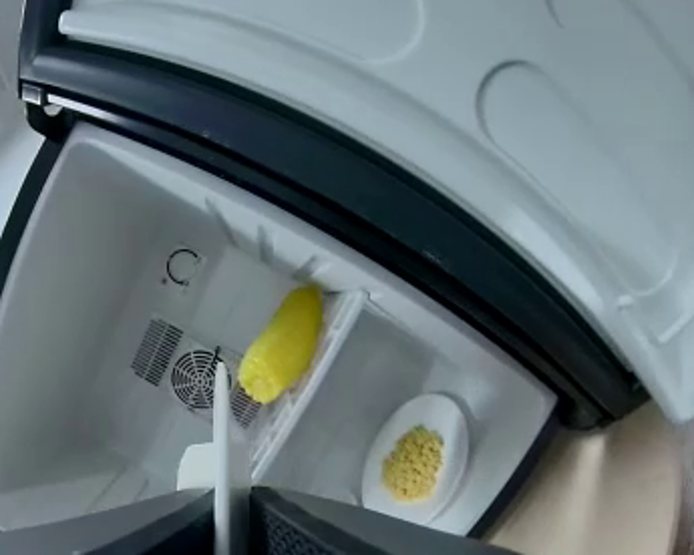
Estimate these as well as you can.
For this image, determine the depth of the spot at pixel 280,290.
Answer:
~379 mm
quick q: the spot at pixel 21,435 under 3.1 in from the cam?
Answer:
No
